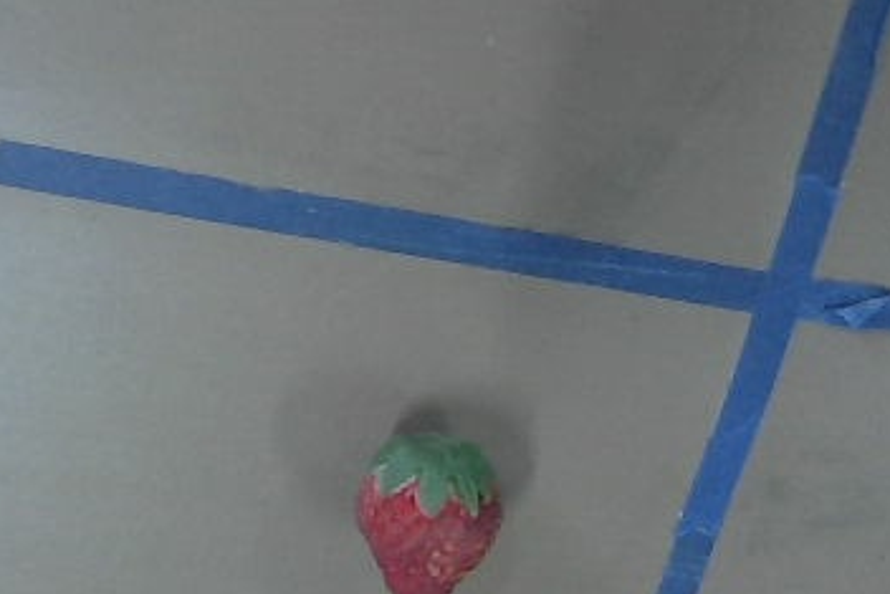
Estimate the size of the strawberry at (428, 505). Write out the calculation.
True size ≈ 3.3 cm
Edges: (394, 437), (463, 575)
Size in the image = sqrt((463 - 394)^2 + (575 - 437)^2) = 154 px
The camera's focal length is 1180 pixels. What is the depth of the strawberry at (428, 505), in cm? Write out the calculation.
Distance from the camera = focal length * true size / size in the image = 1180 * 3.3 / 154 = 25.3 cm
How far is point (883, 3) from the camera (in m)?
0.237
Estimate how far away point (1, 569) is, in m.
0.286
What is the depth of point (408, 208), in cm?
25.3
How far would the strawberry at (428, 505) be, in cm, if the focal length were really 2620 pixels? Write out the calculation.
Distance from the camera = focal length * true size / size in the image = 2620 * 3.3 / 154 = 56.1 cm
